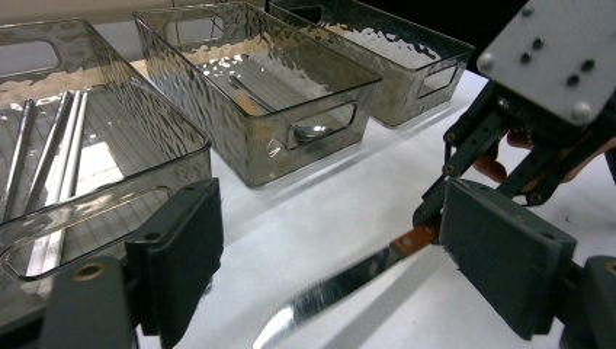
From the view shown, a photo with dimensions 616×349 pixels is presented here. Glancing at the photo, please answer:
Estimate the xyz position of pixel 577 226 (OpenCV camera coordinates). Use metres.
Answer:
(0.259, 0.049, 0.300)

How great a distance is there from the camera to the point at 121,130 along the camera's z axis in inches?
12.52

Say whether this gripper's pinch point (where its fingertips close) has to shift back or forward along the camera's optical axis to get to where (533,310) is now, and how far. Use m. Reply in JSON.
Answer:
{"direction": "back", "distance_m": 0.047}

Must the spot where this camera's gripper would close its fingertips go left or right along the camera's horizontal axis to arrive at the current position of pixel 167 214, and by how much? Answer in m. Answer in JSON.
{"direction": "left", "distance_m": 0.043}

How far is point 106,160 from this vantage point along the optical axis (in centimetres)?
28.4

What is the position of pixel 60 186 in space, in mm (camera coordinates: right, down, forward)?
(-200, 10, 252)

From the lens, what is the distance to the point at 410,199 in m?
0.299

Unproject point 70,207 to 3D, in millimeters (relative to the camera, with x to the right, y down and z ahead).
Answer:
(-121, 17, 160)

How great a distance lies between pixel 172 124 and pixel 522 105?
23.8 cm

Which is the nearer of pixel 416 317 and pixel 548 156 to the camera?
pixel 548 156

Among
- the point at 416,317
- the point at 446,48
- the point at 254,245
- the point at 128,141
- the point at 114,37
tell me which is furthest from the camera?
the point at 114,37

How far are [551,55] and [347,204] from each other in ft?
0.588

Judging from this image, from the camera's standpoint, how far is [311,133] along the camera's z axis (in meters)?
0.329

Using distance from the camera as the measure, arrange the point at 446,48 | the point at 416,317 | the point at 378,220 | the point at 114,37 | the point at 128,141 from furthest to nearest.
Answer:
1. the point at 114,37
2. the point at 446,48
3. the point at 128,141
4. the point at 378,220
5. the point at 416,317

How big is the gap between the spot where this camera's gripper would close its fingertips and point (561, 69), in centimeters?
12.4

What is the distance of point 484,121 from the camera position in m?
0.206

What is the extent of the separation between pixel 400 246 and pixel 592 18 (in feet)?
0.482

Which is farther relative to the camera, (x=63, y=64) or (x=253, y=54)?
(x=253, y=54)

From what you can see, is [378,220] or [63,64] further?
[63,64]

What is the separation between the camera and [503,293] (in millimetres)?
73

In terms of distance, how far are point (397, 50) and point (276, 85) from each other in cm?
21.1

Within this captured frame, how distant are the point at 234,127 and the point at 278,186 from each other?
2.68 inches

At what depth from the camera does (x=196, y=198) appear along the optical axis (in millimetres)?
83

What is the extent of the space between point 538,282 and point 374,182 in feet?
0.809

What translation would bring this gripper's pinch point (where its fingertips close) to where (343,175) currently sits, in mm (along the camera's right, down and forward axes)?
(26, -7, 199)

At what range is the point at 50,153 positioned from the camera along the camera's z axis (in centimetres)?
28.1

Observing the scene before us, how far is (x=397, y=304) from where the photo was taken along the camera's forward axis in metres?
0.219
